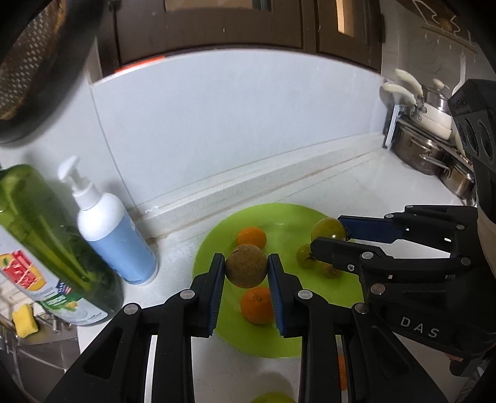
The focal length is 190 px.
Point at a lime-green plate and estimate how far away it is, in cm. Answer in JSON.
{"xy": [286, 224], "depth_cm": 27.9}
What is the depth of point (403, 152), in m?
0.430
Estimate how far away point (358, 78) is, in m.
0.299
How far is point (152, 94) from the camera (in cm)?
17.3
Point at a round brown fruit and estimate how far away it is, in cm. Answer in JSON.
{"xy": [247, 263], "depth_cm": 10.7}
